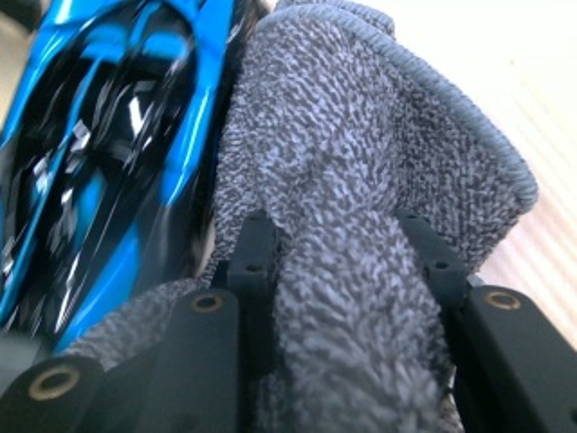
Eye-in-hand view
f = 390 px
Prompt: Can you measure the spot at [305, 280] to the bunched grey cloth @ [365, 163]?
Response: 0.033 metres

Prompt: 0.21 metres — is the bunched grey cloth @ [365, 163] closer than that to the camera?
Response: yep

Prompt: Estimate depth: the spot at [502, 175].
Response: 0.091 metres

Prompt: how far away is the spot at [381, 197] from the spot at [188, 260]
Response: 0.050 metres

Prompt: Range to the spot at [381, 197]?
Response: 0.088 metres

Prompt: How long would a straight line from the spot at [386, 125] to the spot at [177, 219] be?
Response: 0.061 metres

